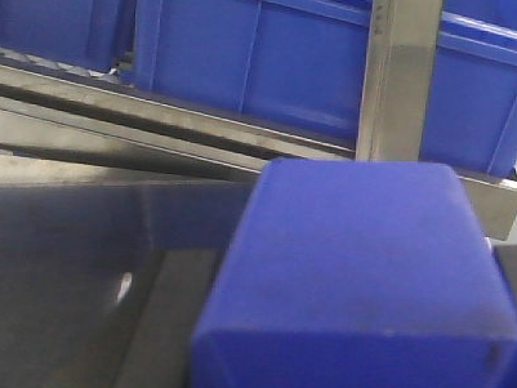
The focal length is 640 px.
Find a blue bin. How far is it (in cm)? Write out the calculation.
Position in the image: (360, 324)
Opposite edges: (206, 303), (513, 303)
Apparent span = 513 - 206 = 307 px
Real span ≈ 3.8 cm
Depth = focal length * real span / apparent span = 640 * 3.8 / 307 = 7.9 cm
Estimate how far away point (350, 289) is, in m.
0.081
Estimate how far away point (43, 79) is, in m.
0.656
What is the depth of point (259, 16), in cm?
63.9
